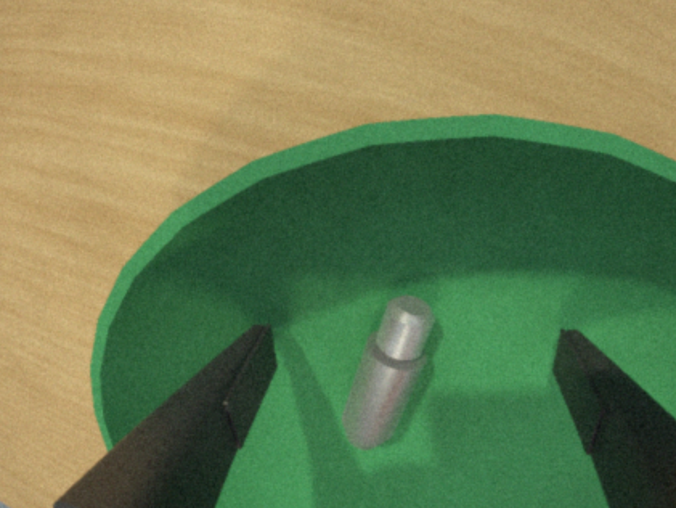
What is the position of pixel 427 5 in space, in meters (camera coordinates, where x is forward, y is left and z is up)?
(0.086, -0.018, 0.055)

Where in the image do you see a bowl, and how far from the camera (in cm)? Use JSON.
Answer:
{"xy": [500, 304], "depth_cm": 10.9}

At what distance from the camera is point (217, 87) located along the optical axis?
0.339 feet

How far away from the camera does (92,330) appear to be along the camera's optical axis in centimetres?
14.9

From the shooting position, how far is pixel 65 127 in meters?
0.116

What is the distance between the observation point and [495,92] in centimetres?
9.2

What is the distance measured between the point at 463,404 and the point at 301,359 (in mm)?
51

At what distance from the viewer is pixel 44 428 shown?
19.5 cm

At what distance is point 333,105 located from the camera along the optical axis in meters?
0.100

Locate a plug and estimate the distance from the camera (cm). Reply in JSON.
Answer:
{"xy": [387, 372], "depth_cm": 10.5}

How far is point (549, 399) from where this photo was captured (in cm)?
12.0

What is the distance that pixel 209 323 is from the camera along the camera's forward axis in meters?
0.109

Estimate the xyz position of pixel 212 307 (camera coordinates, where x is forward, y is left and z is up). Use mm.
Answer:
(105, 31, -13)
